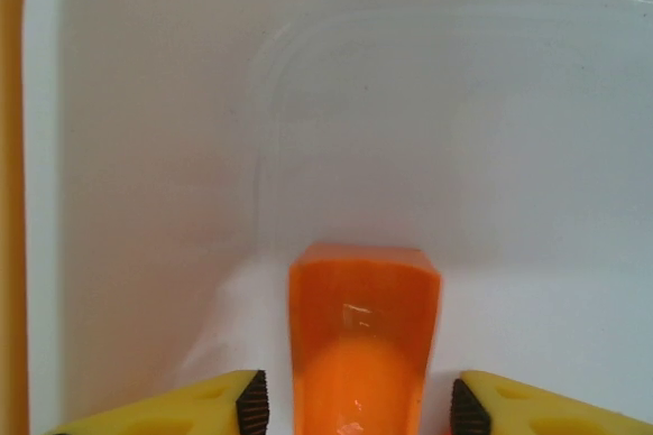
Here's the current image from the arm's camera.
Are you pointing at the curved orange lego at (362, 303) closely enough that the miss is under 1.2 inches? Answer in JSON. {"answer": true}
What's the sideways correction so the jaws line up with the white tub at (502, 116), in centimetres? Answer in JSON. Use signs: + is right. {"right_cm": 3.9}
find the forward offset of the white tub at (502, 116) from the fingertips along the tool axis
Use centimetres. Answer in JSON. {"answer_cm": 5.3}
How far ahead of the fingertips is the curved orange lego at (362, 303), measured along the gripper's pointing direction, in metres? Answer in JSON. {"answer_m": 0.011}
